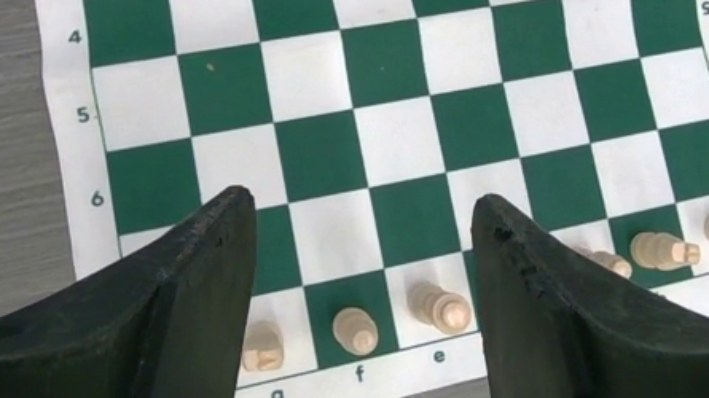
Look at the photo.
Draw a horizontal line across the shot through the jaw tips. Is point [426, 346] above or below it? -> Below.
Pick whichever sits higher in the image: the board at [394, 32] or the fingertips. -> The board at [394, 32].
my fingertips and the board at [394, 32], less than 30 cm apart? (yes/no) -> Yes.
